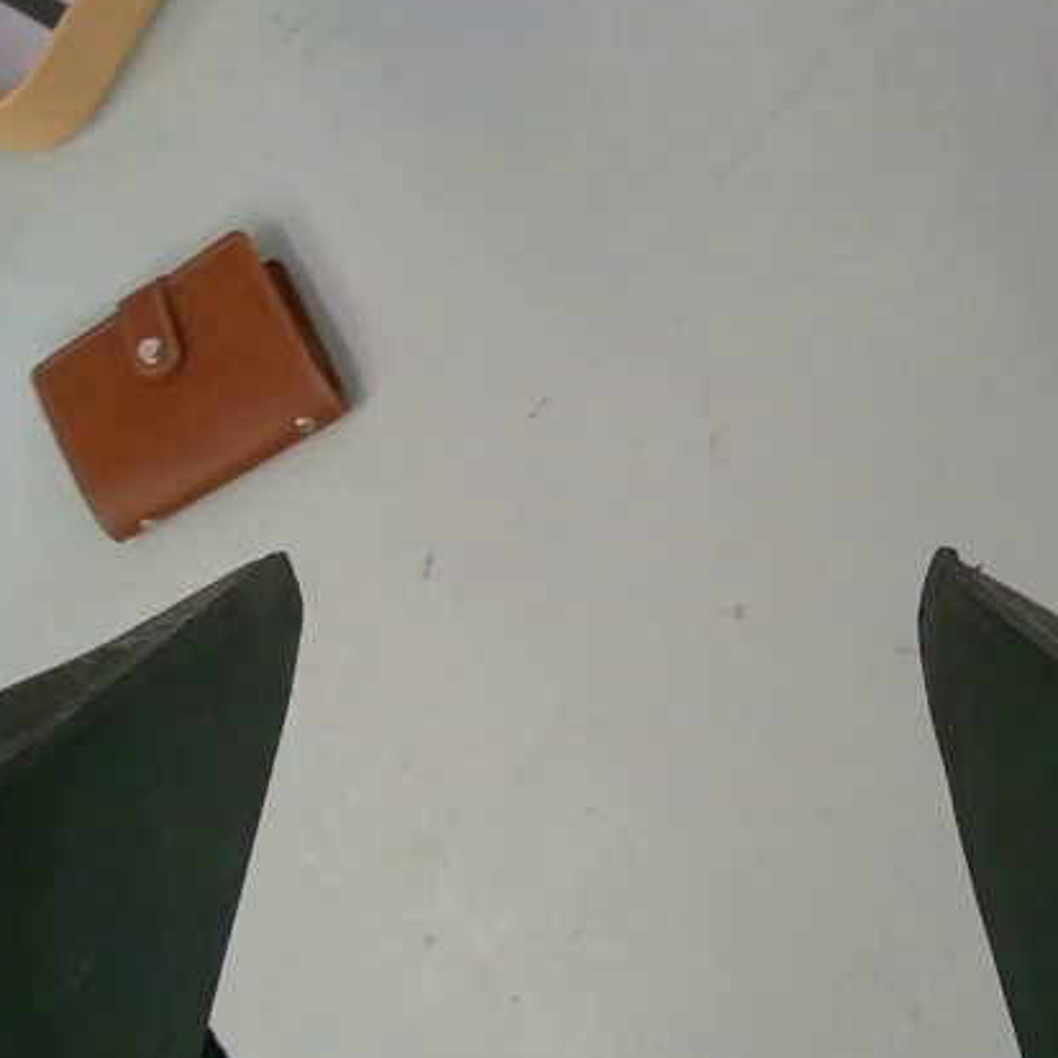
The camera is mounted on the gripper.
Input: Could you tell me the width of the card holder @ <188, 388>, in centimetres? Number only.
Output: 10.8
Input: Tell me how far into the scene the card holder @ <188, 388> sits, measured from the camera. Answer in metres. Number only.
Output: 0.415
